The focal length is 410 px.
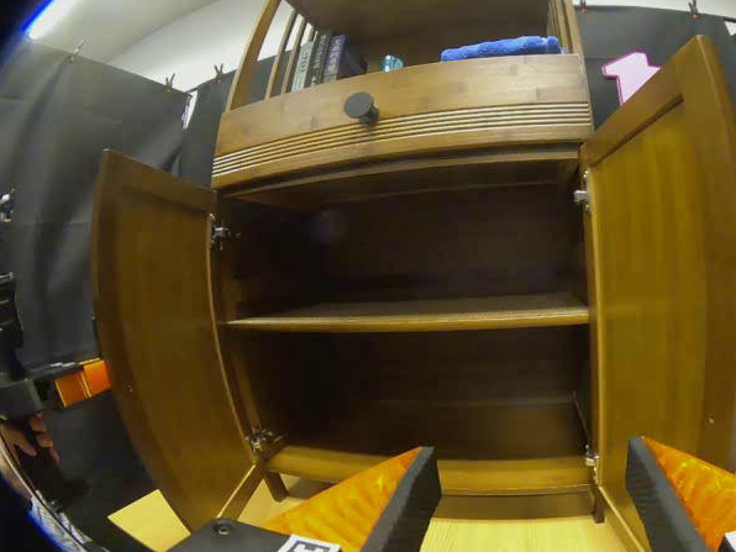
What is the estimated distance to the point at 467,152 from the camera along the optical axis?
47.2cm

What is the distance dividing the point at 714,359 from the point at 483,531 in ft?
1.750

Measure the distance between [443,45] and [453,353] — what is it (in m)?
0.848

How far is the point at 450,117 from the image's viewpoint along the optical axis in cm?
46.6

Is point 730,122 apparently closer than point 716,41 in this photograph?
Yes

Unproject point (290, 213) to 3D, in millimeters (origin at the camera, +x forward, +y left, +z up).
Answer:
(823, 171, 146)

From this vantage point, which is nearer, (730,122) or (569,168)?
(730,122)

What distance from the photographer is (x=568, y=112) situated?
0.410 m

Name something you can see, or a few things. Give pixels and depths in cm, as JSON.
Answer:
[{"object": "wooden shoe cabinet", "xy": [401, 116], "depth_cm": 49.2}, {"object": "blue cloth", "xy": [499, 50], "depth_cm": 45.8}]

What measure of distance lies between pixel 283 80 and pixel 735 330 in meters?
0.886

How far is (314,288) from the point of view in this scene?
2.944 feet

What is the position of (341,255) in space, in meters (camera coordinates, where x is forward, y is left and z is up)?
(0.899, 0.062, 0.053)

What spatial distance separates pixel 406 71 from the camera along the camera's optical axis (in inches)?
19.31

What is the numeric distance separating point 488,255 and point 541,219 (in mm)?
145

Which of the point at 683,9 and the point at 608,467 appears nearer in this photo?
the point at 608,467

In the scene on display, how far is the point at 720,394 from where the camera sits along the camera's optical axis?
13.7 centimetres

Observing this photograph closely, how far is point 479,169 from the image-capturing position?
0.516 metres

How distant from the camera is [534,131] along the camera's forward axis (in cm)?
42.6
